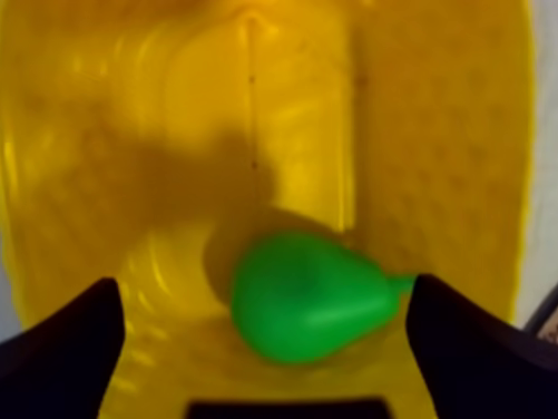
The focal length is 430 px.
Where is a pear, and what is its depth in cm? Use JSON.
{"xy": [304, 295], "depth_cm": 19.1}
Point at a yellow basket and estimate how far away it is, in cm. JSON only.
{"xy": [443, 167], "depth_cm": 18.6}
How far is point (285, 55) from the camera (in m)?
0.220
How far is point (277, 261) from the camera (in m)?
0.202
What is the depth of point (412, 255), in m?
0.211
